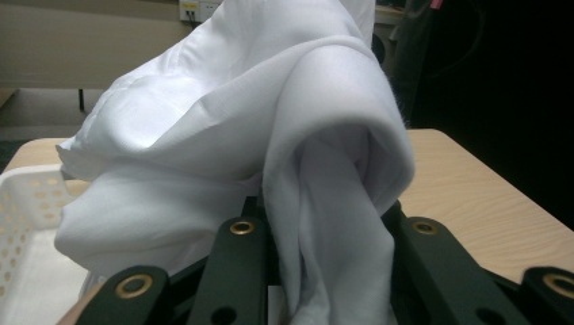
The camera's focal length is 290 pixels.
### Is the spot at (505, 142) nearer than 2 m to the camera or not? Yes or no?
Yes

### Compute the norm of the vector from the spot at (73, 113) to the spot at (362, 202).
1.87 m

### Please report the distance between the lens and the spot at (362, 202).
0.07 m

### Out of the spot at (401, 38) and the spot at (370, 179), which is closer in?
The spot at (370, 179)

